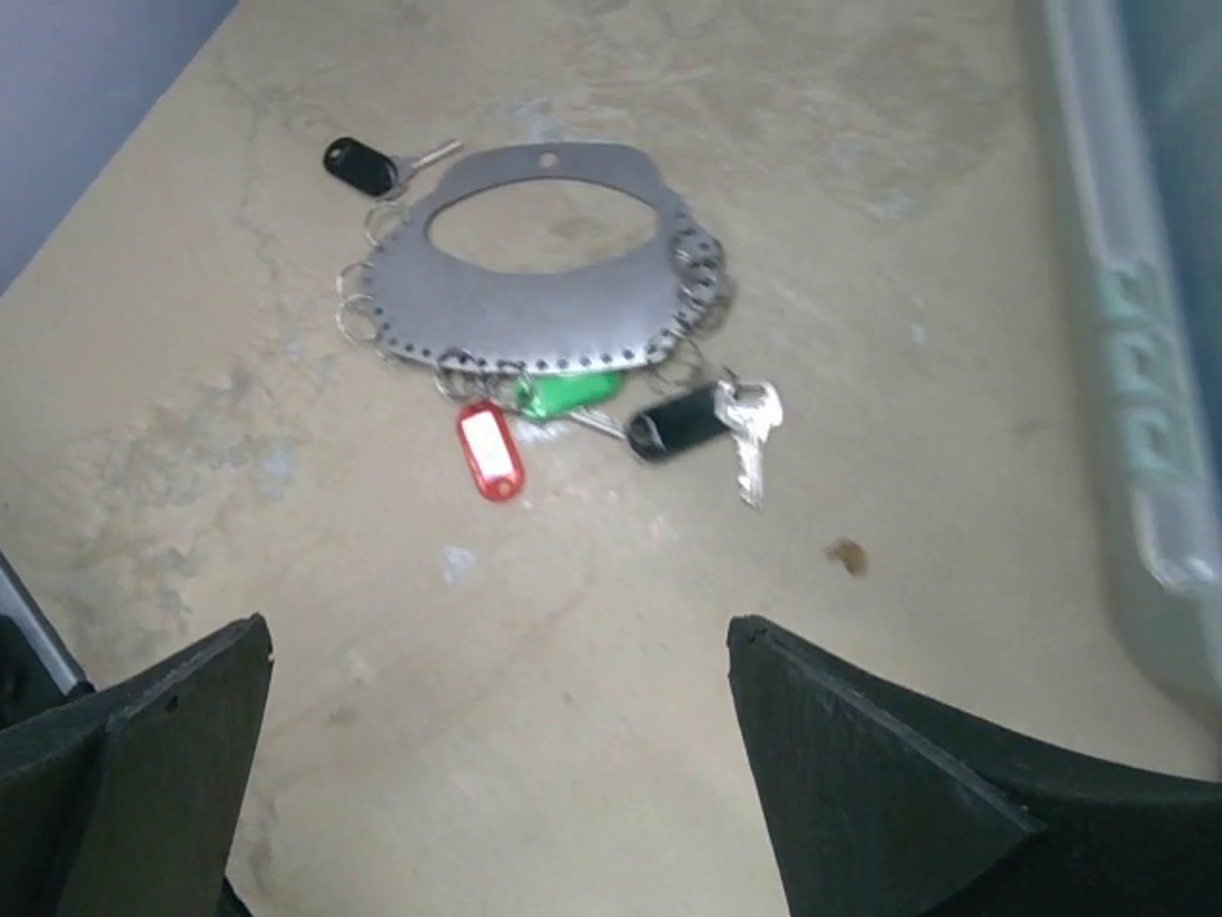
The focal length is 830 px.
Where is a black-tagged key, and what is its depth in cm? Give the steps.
Position in the image: (676, 425)
Edges: (631, 444), (715, 409)
Span in the image = sqrt((715 - 631)^2 + (444 - 409)^2) = 91 px
Actual span ≈ 3.8 cm
Depth = focal length * actual span / span in the image = 830 * 3.8 / 91 = 34.7 cm
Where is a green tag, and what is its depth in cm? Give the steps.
Position in the image: (547, 392)
Edges: (518, 400), (615, 392)
Span in the image = sqrt((615 - 518)^2 + (400 - 392)^2) = 97 px
Actual span ≈ 4.4 cm
Depth = focal length * actual span / span in the image = 830 * 4.4 / 97 = 37.6 cm
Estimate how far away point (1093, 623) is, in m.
0.291
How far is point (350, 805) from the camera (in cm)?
36.6
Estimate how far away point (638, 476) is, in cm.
35.5
